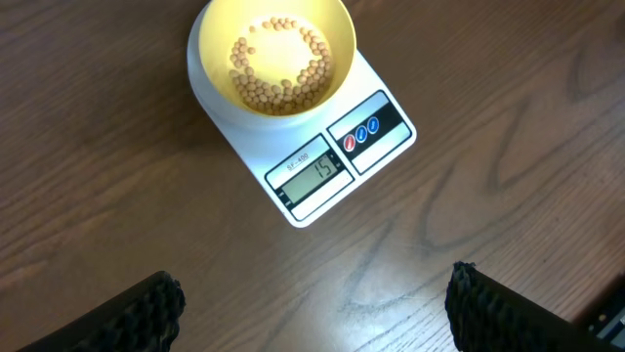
Aiming the tool tip at the yellow scoop without moving forward requires 28 millimeters to the left and 45 millimeters up.
The estimated depth of the yellow scoop from the camera is 283 millimeters.
Moving straight along its axis, the tool tip reaches the level of the white scale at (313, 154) after 204 millimeters.
